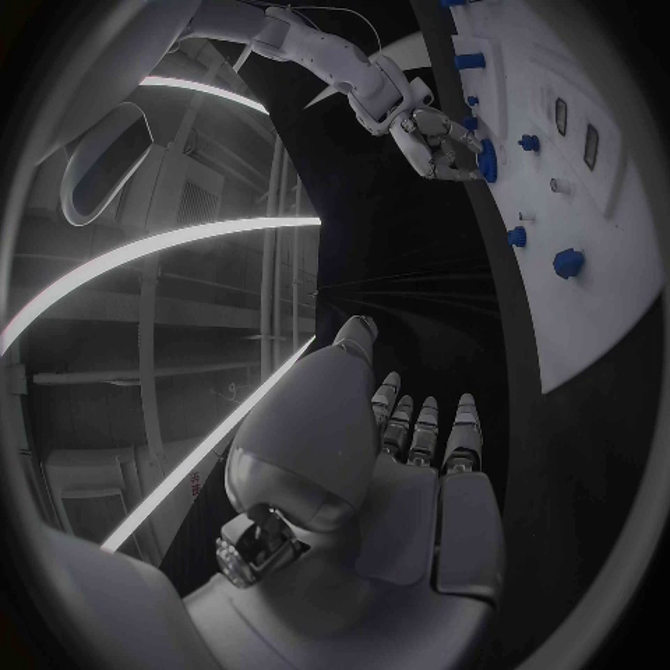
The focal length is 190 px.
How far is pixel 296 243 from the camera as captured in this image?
276.9 cm

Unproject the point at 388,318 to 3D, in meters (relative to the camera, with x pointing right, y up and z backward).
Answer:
(0.295, 0.080, -1.082)

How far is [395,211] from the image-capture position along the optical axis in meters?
1.216

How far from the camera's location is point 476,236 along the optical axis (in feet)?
2.903

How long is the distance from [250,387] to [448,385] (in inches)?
86.16

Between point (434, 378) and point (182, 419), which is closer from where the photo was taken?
point (434, 378)

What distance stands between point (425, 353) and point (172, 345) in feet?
7.926

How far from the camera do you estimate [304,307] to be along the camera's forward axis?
9.396 feet

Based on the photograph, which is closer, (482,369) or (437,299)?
(482,369)

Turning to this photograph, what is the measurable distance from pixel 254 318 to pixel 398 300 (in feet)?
5.962

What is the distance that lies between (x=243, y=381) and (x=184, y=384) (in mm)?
750

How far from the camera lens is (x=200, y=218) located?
1821 mm

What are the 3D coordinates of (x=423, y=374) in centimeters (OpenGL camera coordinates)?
(40.2, -14.5, -83.6)

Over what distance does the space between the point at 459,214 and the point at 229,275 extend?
2424 mm

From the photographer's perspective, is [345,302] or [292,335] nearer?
[345,302]

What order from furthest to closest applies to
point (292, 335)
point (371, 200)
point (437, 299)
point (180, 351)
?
point (292, 335)
point (180, 351)
point (371, 200)
point (437, 299)

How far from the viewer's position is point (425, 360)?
0.859m

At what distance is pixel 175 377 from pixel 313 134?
241.6 centimetres

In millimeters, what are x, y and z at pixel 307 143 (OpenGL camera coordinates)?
(-213, 1100, -1087)

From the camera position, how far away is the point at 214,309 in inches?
74.22

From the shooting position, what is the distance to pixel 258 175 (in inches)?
94.29

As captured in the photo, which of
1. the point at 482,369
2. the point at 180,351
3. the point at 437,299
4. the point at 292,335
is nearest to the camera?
the point at 482,369

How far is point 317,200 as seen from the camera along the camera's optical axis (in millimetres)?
1438
